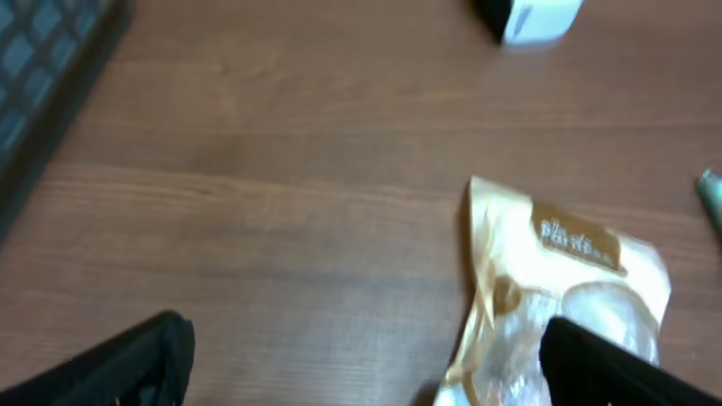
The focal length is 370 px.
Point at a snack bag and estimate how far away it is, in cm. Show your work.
Pixel: (557, 265)
Edge pixels: (475, 294), (660, 324)
Size in the image = sqrt((660 - 475)^2 + (324 - 294)^2) = 187 px
Actual size ≈ 11.6 cm
Distance from the camera = focal length * actual size / size in the image = 370 * 11.6 / 187 = 23.0 cm
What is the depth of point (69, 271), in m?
0.22
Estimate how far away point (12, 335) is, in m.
0.20
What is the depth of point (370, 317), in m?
0.23
